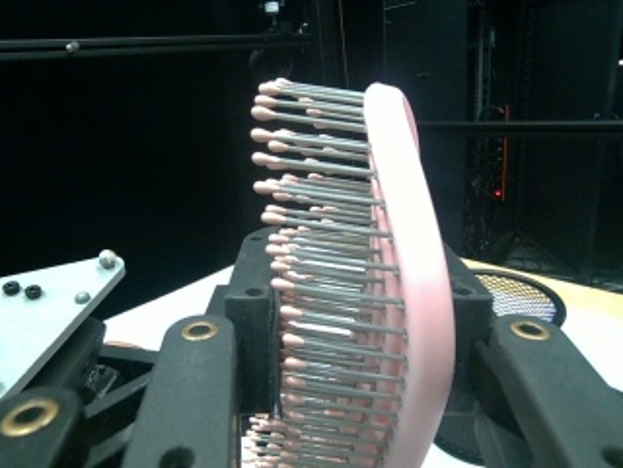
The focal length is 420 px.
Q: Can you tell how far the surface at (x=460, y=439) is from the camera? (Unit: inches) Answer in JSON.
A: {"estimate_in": 10.7}
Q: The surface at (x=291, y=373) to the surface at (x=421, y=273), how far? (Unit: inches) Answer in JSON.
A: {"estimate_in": 1.3}
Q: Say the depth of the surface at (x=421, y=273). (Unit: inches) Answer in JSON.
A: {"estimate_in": 2.8}
